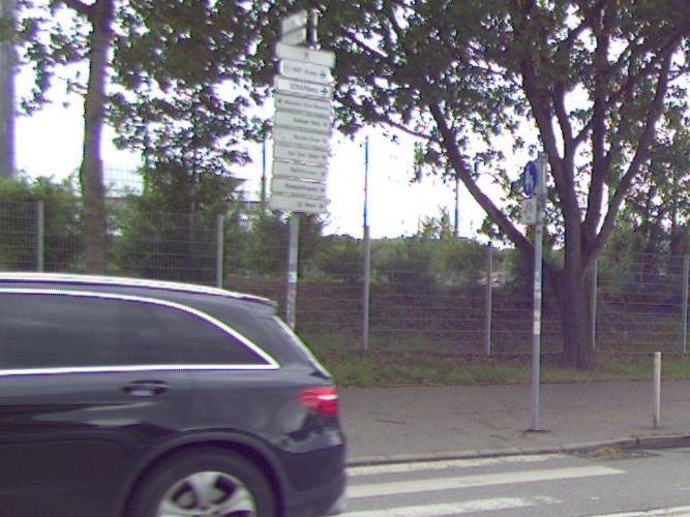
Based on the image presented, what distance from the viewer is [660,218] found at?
78.6 feet

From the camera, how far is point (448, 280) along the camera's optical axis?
73.5ft

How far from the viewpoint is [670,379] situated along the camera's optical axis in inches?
648

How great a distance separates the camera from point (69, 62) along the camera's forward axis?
16825mm

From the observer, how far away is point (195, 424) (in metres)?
5.86

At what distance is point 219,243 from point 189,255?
1.78 feet

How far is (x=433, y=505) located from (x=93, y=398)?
2966mm

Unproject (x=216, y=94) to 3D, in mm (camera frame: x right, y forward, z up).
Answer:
(-2194, 20084, 2855)

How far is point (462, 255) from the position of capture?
23.0m

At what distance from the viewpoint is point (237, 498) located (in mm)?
5986

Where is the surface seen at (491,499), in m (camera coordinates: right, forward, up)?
(1.12, 7.89, -1.81)

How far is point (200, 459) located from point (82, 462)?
57 cm

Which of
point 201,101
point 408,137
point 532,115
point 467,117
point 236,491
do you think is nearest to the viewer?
point 236,491

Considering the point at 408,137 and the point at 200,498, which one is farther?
the point at 408,137

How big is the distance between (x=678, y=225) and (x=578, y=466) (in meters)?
15.2

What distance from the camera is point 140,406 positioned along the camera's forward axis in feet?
19.2

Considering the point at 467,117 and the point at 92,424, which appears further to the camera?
the point at 467,117

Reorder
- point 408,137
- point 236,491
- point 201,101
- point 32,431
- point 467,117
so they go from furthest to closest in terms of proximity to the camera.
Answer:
point 408,137 > point 467,117 > point 201,101 > point 236,491 > point 32,431

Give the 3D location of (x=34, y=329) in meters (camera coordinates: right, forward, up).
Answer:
(-1.60, 6.08, -0.38)

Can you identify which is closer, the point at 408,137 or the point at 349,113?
the point at 349,113

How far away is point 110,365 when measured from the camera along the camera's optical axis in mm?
5794

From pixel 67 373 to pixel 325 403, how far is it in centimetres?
142

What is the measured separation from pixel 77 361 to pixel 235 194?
16.8m
